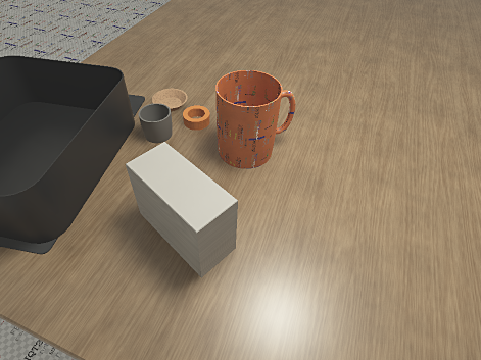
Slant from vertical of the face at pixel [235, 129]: 0 degrees
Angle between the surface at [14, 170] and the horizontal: 0 degrees
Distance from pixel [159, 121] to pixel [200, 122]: 0.08 meters
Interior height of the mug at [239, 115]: 0.12 meters
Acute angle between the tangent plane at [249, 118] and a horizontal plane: 90 degrees
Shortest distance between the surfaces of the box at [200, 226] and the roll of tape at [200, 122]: 0.15 meters
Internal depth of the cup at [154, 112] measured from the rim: 0.04 meters
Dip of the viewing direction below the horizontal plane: 49 degrees
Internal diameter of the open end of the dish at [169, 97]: 0.06 meters
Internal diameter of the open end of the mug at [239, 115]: 0.09 meters
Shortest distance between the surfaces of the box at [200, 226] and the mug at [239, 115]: 0.10 meters
